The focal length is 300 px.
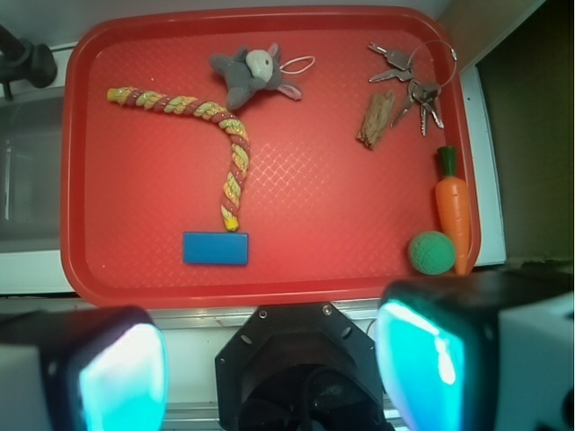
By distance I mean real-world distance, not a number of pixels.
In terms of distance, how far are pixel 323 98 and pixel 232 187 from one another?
13.1cm

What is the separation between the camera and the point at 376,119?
28.9cm

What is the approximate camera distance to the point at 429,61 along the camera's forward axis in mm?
301

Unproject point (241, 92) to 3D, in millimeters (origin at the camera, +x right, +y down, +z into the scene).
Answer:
(-31, -125, 287)

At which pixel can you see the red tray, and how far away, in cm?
(82,180), 29.7 cm

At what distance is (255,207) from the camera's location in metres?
0.293

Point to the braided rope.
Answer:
[235,153]

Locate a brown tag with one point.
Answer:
[376,119]

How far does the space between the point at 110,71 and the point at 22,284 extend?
9.90 inches

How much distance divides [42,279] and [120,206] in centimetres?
12.3

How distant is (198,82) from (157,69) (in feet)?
0.153

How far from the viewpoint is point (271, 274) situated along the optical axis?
29.0cm

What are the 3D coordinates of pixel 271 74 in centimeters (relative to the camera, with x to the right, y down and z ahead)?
(-0.1, -14.2, 28.5)

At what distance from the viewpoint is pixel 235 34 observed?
306mm

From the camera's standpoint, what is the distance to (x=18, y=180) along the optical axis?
0.311 m

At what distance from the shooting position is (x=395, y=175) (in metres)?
0.295

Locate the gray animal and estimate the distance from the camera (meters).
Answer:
(250, 75), 0.286 meters

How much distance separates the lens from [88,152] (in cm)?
30.1
